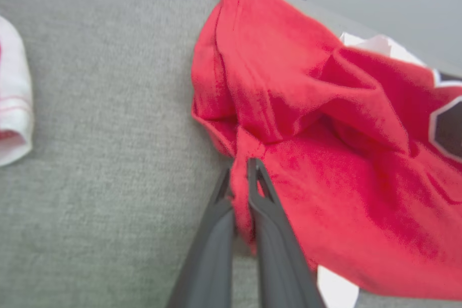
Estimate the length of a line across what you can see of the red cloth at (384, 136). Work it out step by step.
Actual size ≈ 11.6 cm
Endpoints: (331, 269), (414, 64)
Apparent size = √((414 − 331)² + (269 − 64)²) = 221 px
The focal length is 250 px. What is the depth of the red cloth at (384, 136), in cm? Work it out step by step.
Depth = focal length × actual size ÷ apparent size = 250 × 11.6 ÷ 221 = 13.1 cm
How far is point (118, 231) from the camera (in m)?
0.096
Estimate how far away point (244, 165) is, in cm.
10.1
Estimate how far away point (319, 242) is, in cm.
11.8
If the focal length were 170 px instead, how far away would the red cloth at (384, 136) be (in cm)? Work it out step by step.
Depth = focal length × actual size ÷ apparent size = 170 × 11.6 ÷ 221 = 8.9 cm
